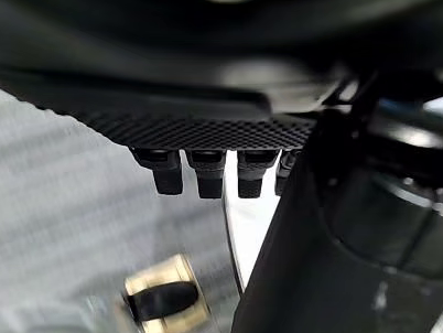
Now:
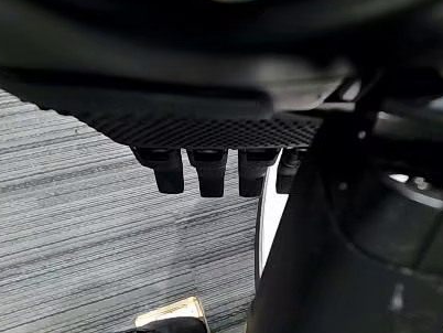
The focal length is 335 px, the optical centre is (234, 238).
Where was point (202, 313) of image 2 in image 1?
[192, 276]
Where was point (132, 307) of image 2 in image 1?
[121, 273]
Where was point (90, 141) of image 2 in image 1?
hidden
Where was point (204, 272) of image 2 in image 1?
[191, 235]
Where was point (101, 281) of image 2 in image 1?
[88, 251]
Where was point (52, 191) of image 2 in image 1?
[26, 162]
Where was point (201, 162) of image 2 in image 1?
on the gripper
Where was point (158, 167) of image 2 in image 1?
on the gripper
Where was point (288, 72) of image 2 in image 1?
on the gripper
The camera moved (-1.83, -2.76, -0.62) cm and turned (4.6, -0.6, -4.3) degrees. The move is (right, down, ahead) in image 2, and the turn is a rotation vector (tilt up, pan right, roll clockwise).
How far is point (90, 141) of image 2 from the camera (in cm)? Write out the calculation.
In image 1: hidden, so can't triangulate
Estimated depth ≈ 66.8 cm
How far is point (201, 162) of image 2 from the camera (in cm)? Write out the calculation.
In image 1: it moves with the camera, so can't triangulate
Estimated depth ≈ 12.7 cm
